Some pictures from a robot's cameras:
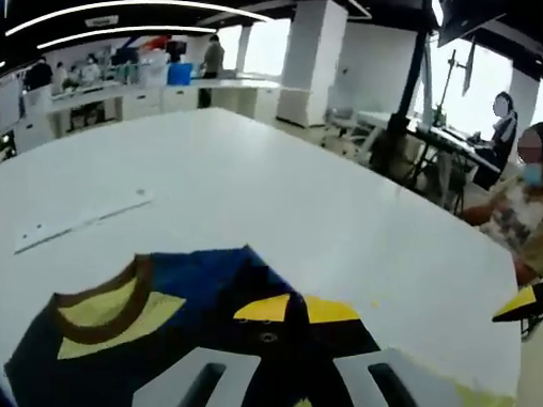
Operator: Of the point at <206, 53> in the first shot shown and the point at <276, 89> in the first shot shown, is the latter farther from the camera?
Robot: nope
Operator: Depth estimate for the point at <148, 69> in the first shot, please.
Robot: 5.4 feet
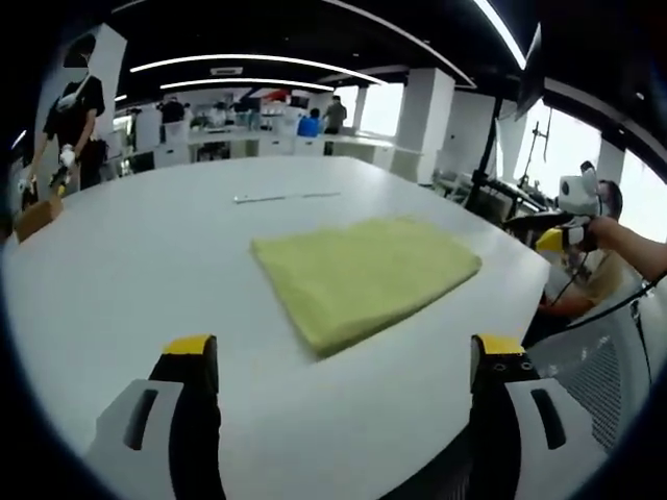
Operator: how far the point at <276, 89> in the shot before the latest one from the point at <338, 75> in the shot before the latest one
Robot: 7.8 feet
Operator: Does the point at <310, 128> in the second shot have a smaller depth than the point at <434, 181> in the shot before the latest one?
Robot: nope
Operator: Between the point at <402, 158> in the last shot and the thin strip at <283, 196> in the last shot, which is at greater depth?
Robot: the point at <402, 158> in the last shot
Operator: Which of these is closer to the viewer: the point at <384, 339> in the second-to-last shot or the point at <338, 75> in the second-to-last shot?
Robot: the point at <384, 339> in the second-to-last shot
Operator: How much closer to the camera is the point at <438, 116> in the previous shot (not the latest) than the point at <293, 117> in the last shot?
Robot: 3.3 feet
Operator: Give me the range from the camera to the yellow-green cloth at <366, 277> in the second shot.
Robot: 1.0 feet
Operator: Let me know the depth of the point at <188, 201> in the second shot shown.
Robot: 1.5 feet
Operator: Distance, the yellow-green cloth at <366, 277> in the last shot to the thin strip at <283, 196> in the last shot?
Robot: 1.1 feet
